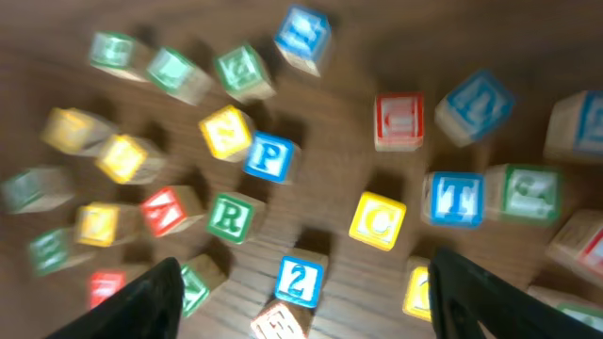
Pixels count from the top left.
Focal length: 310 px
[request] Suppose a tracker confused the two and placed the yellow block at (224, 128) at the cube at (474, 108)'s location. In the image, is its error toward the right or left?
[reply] right
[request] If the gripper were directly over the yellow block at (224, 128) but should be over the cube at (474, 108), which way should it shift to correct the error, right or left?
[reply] right
